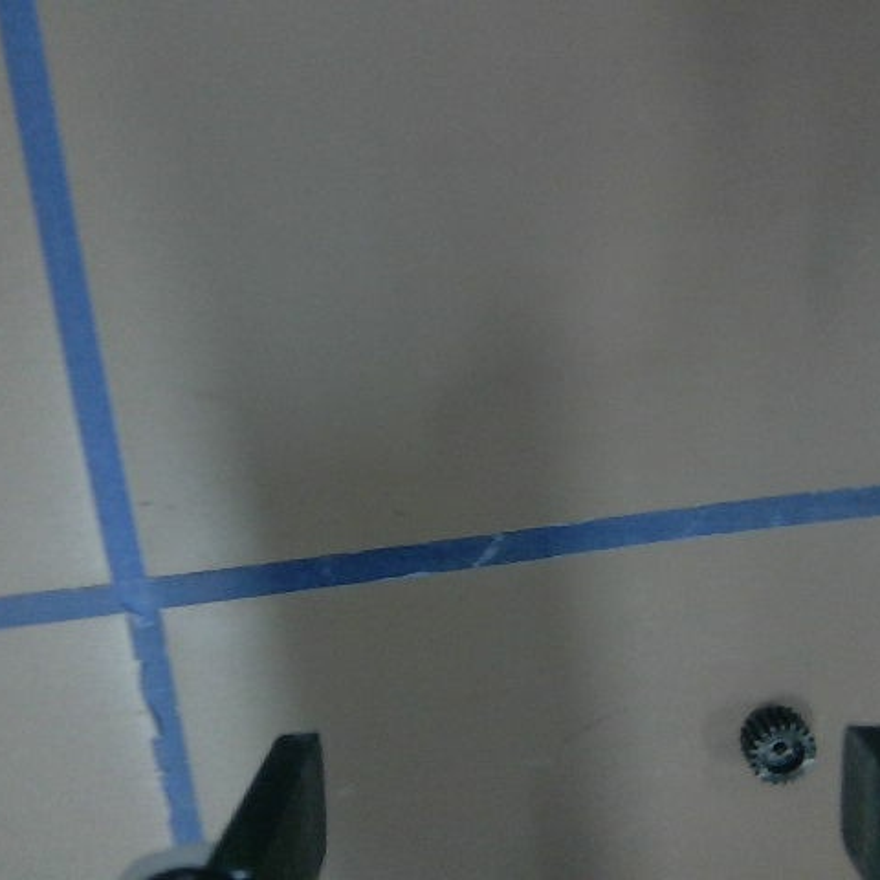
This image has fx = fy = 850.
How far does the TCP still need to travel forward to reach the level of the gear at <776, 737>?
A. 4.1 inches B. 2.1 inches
A
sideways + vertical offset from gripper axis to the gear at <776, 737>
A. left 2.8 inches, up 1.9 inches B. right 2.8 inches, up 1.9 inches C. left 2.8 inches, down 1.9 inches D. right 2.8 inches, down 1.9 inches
D
